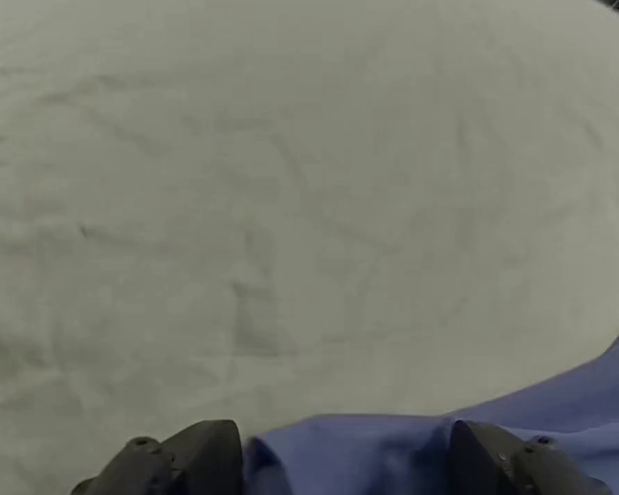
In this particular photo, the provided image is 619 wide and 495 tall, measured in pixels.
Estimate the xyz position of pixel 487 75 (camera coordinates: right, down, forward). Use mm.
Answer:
(127, -127, 248)

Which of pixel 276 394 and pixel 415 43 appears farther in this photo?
pixel 415 43

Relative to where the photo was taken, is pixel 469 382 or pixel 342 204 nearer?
pixel 469 382

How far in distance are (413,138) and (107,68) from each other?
17.9 cm

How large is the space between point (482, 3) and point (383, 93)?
0.278 m

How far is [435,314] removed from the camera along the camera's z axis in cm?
13.7

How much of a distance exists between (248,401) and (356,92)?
0.170 meters

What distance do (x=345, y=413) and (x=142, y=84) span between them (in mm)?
190

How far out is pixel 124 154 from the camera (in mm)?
161

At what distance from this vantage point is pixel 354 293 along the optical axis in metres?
0.138

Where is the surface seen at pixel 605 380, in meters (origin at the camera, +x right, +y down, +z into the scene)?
(0.121, 0.055, 0.125)

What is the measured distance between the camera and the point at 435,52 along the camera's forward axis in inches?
10.00

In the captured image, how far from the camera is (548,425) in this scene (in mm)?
117

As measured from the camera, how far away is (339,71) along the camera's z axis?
0.219m

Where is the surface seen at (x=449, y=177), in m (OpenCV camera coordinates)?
(0.067, -0.034, 0.179)

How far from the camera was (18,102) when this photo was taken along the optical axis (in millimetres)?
174

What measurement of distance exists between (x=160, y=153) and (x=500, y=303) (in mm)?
158

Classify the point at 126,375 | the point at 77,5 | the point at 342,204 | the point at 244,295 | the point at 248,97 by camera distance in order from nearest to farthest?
the point at 126,375, the point at 244,295, the point at 342,204, the point at 248,97, the point at 77,5

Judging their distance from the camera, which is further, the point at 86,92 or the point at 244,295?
the point at 86,92

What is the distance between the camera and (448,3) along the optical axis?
1.081 ft

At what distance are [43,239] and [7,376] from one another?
0.177 feet

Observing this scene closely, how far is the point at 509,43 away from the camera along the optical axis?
296mm

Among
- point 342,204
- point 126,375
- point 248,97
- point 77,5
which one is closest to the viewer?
point 126,375
